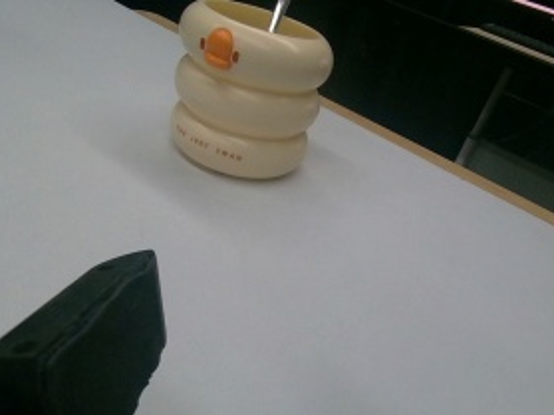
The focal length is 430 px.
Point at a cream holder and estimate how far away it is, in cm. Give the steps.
Pixel: (251, 74)
Edge pixels: (177, 74), (318, 109)
Span in the image = √((318 − 177)² + (109 − 74)²) = 145 px
Real span ≈ 9.6 cm
Distance = focal length × real span / span in the image = 430 × 9.6 / 145 = 28.5 cm
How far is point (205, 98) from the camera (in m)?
0.273
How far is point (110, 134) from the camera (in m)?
0.309
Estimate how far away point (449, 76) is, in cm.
168.2
